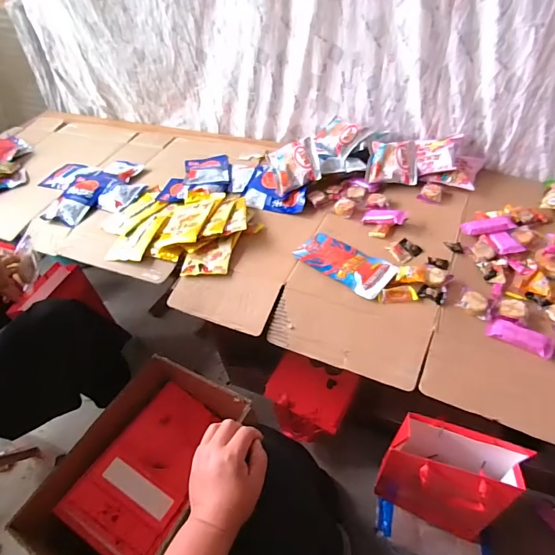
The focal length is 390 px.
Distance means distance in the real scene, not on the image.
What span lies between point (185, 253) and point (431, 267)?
0.505 metres

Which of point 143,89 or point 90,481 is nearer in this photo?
point 90,481

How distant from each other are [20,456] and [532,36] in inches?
60.02

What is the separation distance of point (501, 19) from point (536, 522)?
1.056 m

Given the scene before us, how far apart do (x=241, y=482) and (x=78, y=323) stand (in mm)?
558

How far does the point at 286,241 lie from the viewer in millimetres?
841

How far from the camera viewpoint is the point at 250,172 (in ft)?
3.374

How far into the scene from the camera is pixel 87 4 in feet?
3.530

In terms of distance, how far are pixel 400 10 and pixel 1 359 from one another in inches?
42.01

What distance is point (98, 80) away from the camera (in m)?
1.272

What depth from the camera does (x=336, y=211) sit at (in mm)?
888

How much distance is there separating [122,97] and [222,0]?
493mm

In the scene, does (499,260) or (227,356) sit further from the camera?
(227,356)

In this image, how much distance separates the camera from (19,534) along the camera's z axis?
70.8cm

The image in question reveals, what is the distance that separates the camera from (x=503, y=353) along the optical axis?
0.637 metres

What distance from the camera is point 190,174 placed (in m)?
1.012

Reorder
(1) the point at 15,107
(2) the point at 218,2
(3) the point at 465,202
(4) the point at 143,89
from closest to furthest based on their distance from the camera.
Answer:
(3) the point at 465,202 < (2) the point at 218,2 < (4) the point at 143,89 < (1) the point at 15,107

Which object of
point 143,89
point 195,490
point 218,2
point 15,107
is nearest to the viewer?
point 195,490

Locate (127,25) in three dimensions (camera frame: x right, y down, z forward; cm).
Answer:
(-41.8, -70.2, 108.6)

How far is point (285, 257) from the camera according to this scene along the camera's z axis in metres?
0.809

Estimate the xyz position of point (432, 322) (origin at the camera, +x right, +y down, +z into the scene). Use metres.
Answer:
(0.269, 0.079, 0.678)

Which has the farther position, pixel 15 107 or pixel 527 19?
pixel 15 107

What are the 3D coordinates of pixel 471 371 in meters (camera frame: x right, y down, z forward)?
(0.311, 0.151, 0.627)
